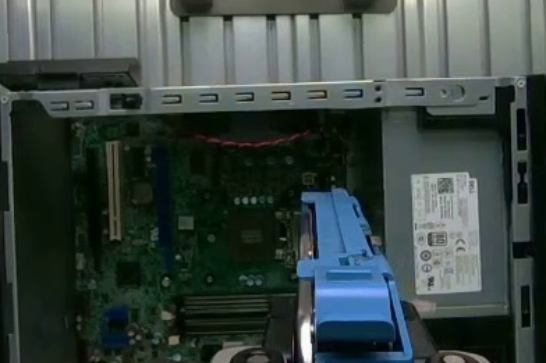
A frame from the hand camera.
Input: longest dimension the white sticker at (x=445, y=198)
a. 43 centimeters b. 24 centimeters c. 14 centimeters d. 8 centimeters
Output: d
Input: I'd like the distance from the camera to the white sticker at (x=445, y=198).
a. 66 centimeters b. 35 centimeters
Output: b
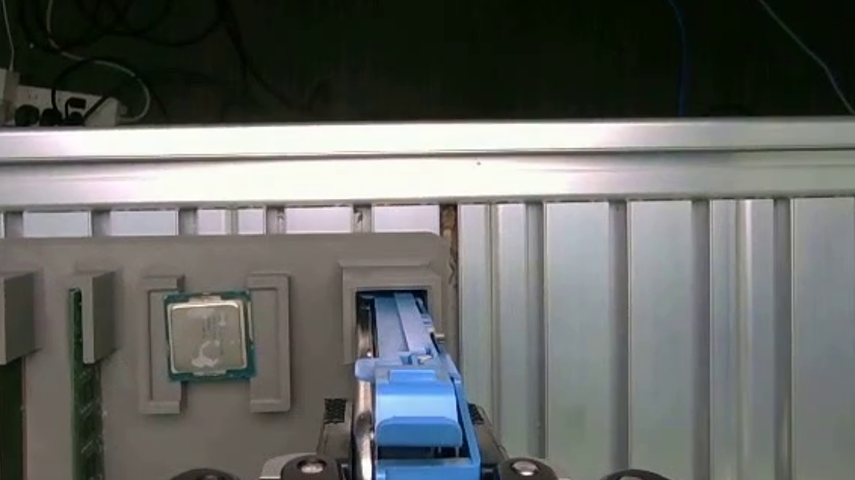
Input: I'd like the distance from the camera to the power strip at (x=11, y=95).
a. 106 centimeters b. 157 centimeters
Output: a
